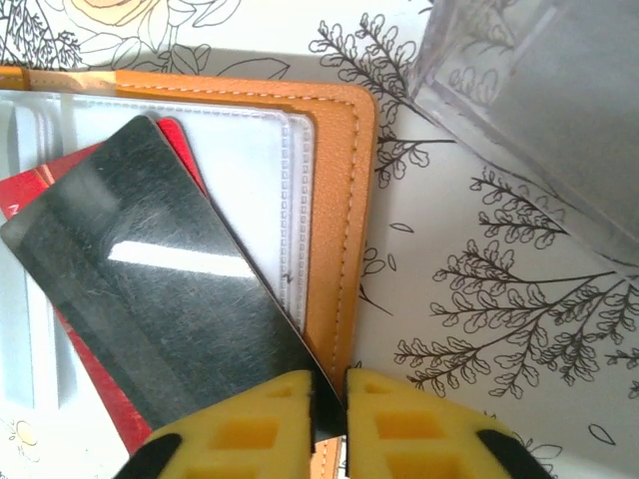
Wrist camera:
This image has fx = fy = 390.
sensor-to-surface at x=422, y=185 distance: 80 millimeters
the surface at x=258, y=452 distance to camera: 58 millimeters
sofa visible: no
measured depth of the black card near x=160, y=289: 91 millimeters
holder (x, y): x=339, y=200
